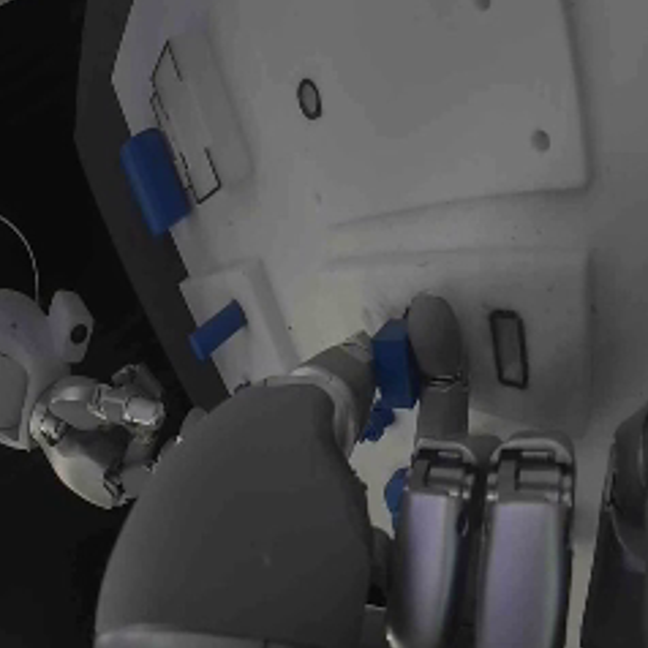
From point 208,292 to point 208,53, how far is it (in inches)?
5.74

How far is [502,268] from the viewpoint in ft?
0.320

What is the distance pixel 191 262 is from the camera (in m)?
0.309

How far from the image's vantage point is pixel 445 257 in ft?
0.380

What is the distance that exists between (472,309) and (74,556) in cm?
132.3

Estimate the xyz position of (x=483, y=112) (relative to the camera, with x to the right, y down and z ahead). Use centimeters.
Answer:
(3.8, -4.4, 8.3)

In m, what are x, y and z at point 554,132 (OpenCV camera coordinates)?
(0.051, -0.038, 0.072)

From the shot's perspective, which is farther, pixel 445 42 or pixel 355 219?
pixel 355 219

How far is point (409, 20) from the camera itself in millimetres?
87

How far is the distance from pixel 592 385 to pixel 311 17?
130mm

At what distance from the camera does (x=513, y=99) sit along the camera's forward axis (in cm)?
7.6

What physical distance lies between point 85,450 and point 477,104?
12.85 inches

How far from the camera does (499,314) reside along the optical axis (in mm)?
103

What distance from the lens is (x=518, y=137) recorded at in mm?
79

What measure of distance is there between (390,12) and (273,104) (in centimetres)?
6.2

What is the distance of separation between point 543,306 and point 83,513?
4.213 feet

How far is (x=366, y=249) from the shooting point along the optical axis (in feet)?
0.488

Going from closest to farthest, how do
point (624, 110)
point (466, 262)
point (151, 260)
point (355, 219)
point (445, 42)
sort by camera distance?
1. point (624, 110)
2. point (445, 42)
3. point (466, 262)
4. point (355, 219)
5. point (151, 260)

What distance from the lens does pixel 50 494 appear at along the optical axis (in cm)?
91.8

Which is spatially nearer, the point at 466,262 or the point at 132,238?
the point at 466,262

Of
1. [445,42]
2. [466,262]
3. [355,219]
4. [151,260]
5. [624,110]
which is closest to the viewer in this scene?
[624,110]

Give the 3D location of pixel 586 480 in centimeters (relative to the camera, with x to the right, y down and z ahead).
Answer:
(9.6, 4.3, 10.6)

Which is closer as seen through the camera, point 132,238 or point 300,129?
point 300,129
